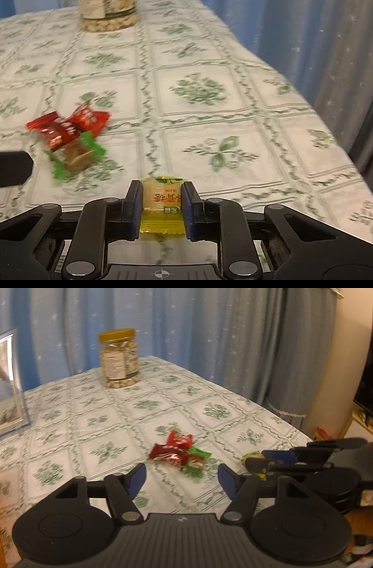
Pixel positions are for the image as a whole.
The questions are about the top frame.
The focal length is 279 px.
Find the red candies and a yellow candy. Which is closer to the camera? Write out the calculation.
Red candies: at (67, 126), depth ~ 22.0 cm
Yellow candy: at (162, 210), depth ~ 12.1 cm
Depths: 12.1 < 22.0
Answer: yellow candy
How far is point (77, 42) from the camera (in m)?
0.393
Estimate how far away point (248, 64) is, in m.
0.313
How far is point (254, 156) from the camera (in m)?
0.202
